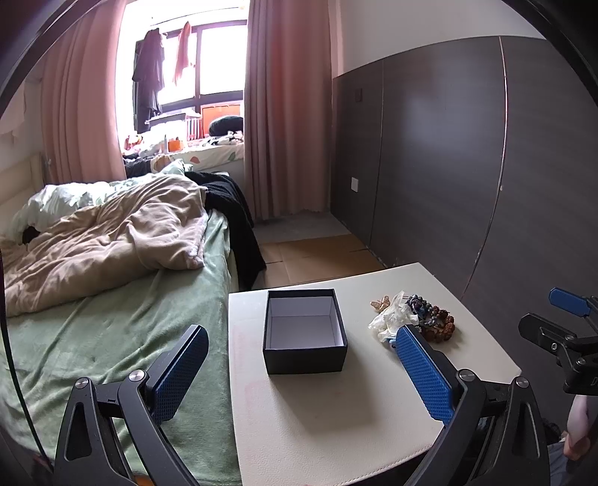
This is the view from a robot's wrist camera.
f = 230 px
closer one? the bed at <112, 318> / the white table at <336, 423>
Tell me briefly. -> The white table is closest.
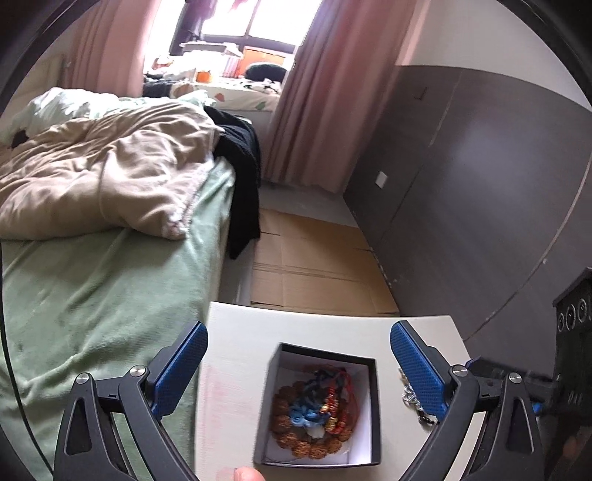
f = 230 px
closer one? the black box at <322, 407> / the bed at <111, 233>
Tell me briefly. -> The black box is closest.
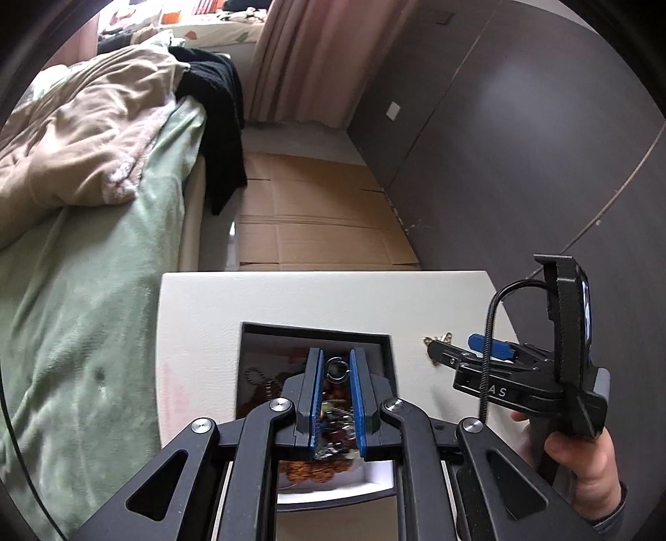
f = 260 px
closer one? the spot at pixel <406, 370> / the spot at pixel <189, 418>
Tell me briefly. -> The spot at pixel <189, 418> is closest.
